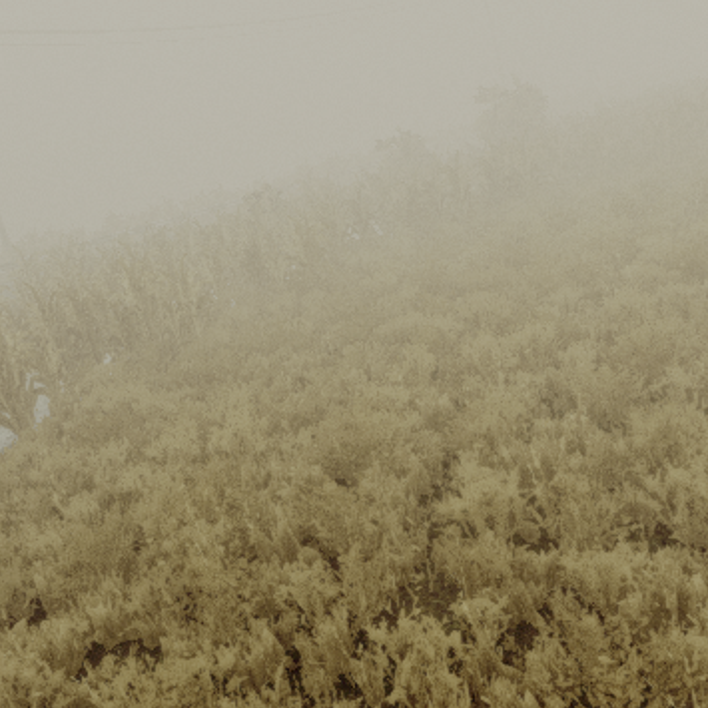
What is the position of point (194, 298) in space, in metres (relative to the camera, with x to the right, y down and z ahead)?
(-2.81, -1.02, 10.90)

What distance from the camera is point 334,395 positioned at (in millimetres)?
7588

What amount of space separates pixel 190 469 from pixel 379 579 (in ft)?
8.10

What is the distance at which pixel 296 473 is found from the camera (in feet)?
19.7

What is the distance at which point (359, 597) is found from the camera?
4089 millimetres

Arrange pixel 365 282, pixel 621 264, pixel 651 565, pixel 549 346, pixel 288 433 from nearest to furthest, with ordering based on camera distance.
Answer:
pixel 651 565 < pixel 288 433 < pixel 549 346 < pixel 621 264 < pixel 365 282

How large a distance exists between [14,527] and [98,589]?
2033mm

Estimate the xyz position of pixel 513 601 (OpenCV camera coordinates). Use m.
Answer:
(0.96, 1.50, 4.34)

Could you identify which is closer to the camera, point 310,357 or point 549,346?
point 549,346

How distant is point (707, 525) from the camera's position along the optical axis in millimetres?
4628

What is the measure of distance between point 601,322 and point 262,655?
573cm

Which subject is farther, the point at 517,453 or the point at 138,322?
the point at 138,322

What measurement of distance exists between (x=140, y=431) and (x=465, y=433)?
163 inches

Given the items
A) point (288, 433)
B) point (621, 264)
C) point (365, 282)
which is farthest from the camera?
point (365, 282)

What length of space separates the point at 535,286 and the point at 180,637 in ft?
22.7

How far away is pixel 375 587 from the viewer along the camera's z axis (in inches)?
182

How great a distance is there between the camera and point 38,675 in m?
4.27

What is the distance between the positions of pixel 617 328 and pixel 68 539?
623cm

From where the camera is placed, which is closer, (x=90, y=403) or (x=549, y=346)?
(x=549, y=346)

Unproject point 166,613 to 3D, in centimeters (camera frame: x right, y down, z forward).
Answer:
(-136, 181, 472)

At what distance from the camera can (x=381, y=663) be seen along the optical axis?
12.8 feet

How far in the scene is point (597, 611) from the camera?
437 centimetres

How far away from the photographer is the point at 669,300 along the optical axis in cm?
824
